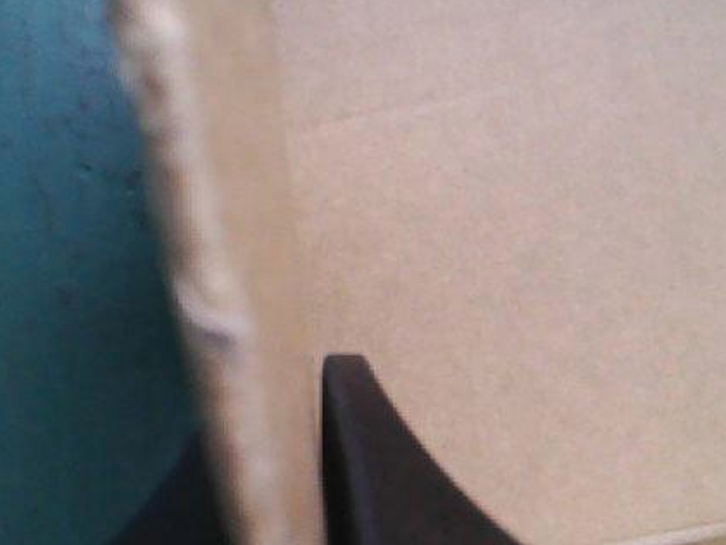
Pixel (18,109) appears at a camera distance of 7 in.
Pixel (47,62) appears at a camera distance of 7 in.
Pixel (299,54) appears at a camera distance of 6 in.
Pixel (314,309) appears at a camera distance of 7 in.
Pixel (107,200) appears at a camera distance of 7 in.
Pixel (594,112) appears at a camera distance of 7 in.
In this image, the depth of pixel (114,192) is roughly 7 in.
